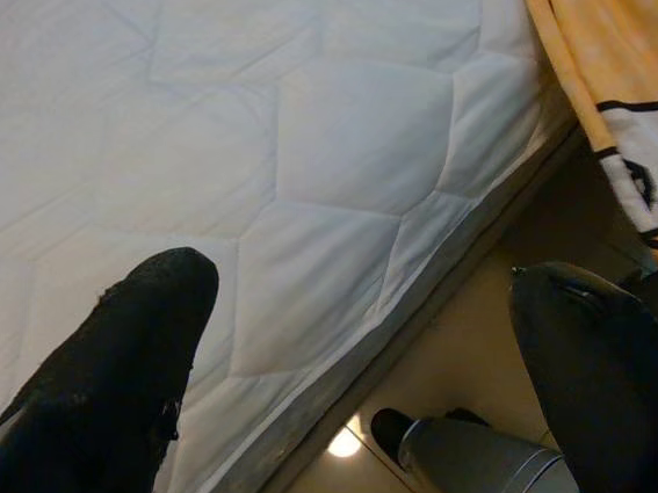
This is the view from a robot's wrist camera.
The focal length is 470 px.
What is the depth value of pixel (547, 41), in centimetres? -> 32.4 centimetres
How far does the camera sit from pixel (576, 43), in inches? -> 12.8 inches
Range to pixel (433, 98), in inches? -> 12.9 inches
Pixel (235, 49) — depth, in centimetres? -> 32.8 centimetres
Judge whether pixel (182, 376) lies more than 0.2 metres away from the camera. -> no
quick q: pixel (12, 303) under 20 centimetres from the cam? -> no
